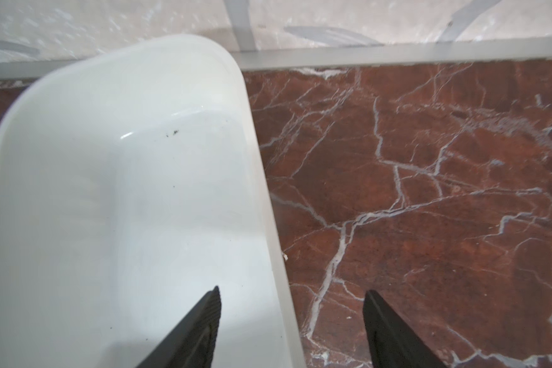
How far must the jaws travel forward to reach the level of the white tub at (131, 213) in m? Digits only.

0.09

Before grasping the white tub, does the gripper need to go left?

yes

